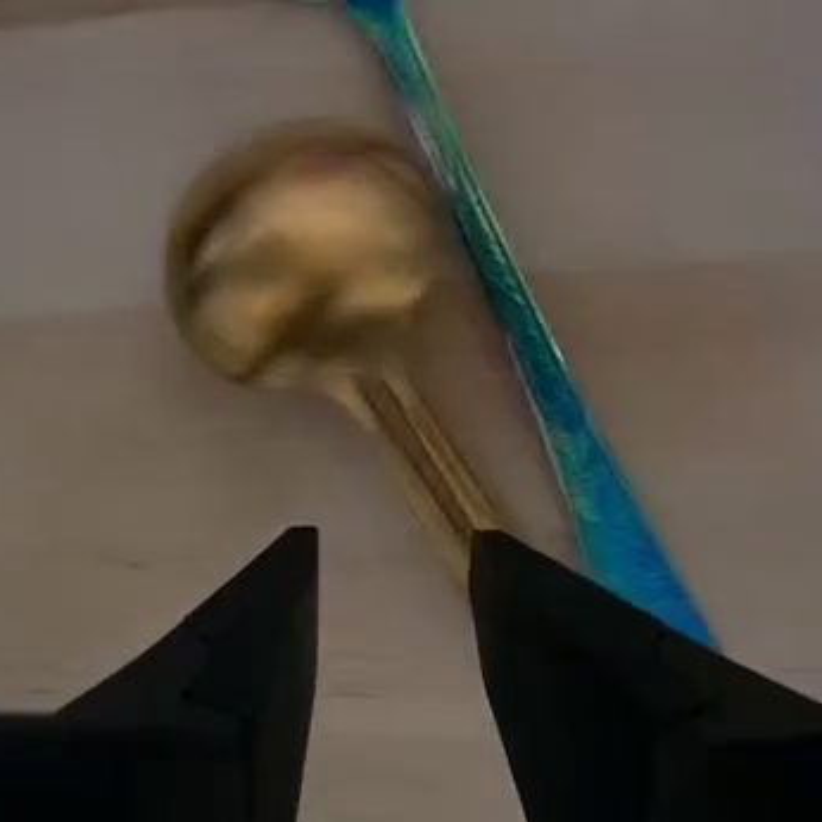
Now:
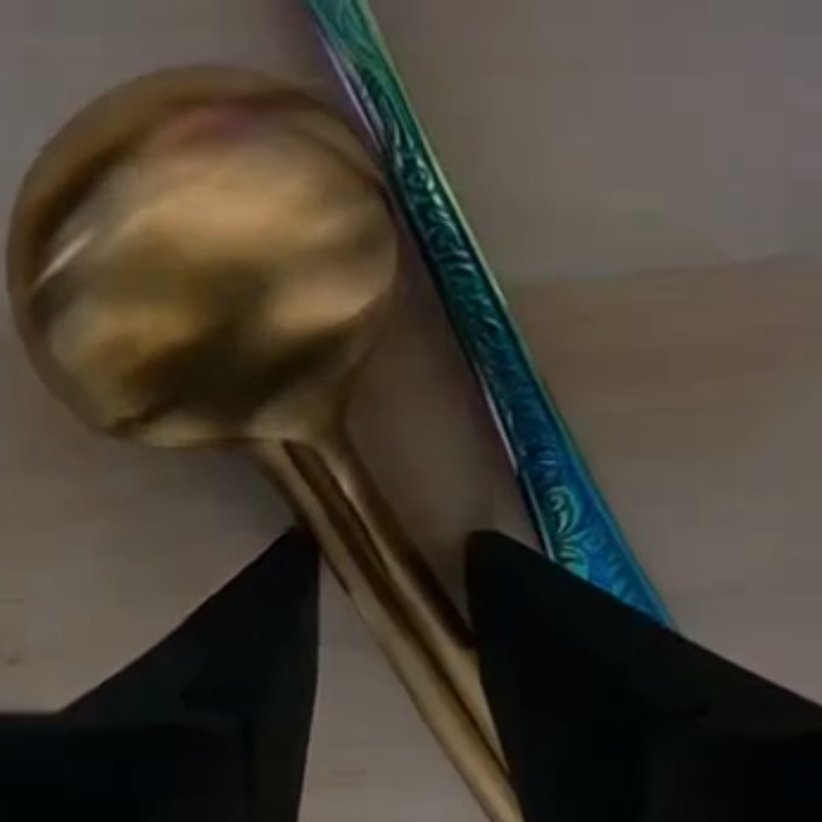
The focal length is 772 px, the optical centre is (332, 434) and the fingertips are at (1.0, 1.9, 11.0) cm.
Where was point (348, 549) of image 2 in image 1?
[403, 455]
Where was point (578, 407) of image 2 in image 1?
[589, 366]
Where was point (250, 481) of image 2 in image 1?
[331, 413]
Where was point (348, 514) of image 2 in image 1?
[403, 424]
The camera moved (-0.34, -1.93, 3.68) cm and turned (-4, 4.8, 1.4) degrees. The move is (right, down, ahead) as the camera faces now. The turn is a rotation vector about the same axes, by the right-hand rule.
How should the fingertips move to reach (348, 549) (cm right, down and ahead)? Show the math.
Match in image 1: (403, 455)
Lens distortion: small
With the camera's turn undone = (403, 455) rotated by (4, -4.8, -1.4) degrees = (338, 400)
Shift in y = 400 − 549 = -149 px
Pixels from centre = 400 − 434 = -34 px
Depth = (focal length × move down − pixels from centre × move ahead) / shift = (772 × (-1.93) − (-34) × 3.68) / (-149) = (-1489.96 − (-125.12)) / (-149) = -1364.84 / (-149) = 9.2 cm
Right of the camera = (x − centre x) × depth / focal length = (348 − 332) × 9.2 / 772 = 0.2 cm
Down from the camera = (y − centre y) × depth / focal length = (549 − 434) × 9.2 / 772 = 1.4 cm
Offset = (right, down, depth) − fingertips = (0.2, 1.4, 9.2) − (1.0, 1.9, 11.0) = (-0.8, -0.5, -1.8) cm
Between the fingers? maybe
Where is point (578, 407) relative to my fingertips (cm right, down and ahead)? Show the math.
Match in image 1: (589, 366)
Lens distortion: small
With the camera's turn undone = (589, 366) rotated by (4, -4.8, -1.4) degrees = (518, 308)
Shift in y = 308 − 407 = -99 px
Pixels from centre = 308 − 434 = -126 px
Depth = (focal length × move down − pixels from centre × move ahead) / shift = (772 × (-1.93) − (-126) × 3.68) / (-99) = (-1489.96 − (-463.68)) / (-99) = -1026.28 / (-99) = 10.4 cm
Right of the camera = (x − centre x) × depth / focal length = (578 − 332) × 10.4 / 772 = 3.3 cm
Down from the camera = (y − centre y) × depth / focal length = (407 − 434) × 10.4 / 772 = -0.4 cm
Offset = (right, down, depth) − fingertips = (3.3, -0.4, 10.4) − (1.0, 1.9, 11.0) = (2.3, -2.3, -0.6) cm
Between the fingers? no
